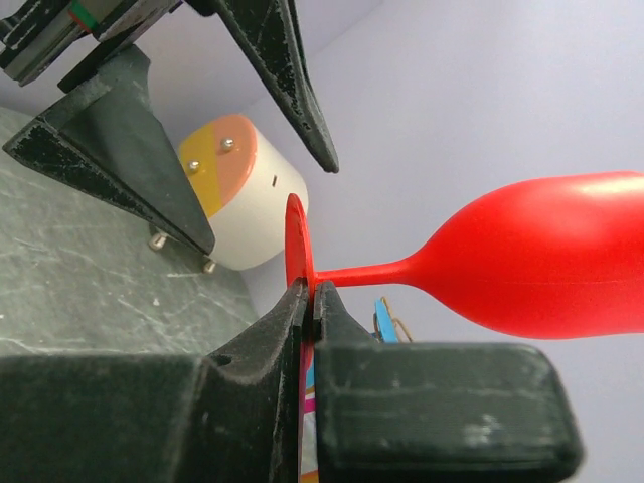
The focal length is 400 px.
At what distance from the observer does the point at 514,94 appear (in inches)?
27.66

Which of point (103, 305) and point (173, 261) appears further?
point (173, 261)

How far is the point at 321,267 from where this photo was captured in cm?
83.0

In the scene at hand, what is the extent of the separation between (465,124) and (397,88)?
15.1 cm

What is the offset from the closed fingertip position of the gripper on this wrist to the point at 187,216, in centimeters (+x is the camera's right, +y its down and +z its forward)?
(-5.7, -2.6, 1.9)

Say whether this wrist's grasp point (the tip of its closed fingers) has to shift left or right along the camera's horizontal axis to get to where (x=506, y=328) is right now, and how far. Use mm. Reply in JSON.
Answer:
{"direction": "right", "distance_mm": 83}

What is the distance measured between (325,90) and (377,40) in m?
0.141

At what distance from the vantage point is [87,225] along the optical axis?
0.586m

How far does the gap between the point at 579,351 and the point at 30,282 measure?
2.648 feet

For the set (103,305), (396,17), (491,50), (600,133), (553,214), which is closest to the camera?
(553,214)

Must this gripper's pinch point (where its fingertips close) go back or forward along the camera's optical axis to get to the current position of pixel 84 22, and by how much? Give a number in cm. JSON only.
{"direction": "back", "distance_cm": 3.0}

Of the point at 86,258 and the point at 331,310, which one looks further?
the point at 86,258

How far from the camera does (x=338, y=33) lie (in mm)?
806

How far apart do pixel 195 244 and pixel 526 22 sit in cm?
77.0

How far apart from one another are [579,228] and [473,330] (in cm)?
60.5

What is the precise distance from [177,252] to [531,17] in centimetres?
76.8

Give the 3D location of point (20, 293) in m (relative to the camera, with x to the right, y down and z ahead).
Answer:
(-0.361, 0.064, 0.456)

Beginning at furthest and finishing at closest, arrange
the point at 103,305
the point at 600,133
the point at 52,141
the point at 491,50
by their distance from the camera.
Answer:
the point at 491,50, the point at 600,133, the point at 103,305, the point at 52,141

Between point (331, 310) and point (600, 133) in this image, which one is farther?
point (600, 133)

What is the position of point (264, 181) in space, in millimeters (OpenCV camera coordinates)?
(-106, -92, 639)

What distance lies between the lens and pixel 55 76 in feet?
1.934

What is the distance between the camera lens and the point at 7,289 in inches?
17.56

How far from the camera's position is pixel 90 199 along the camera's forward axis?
616 mm

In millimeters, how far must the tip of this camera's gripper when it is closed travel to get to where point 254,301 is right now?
762

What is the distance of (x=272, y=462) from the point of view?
0.210 feet

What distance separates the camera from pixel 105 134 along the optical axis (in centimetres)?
14.6

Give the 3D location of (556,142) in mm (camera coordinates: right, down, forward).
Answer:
(392, -166, 677)
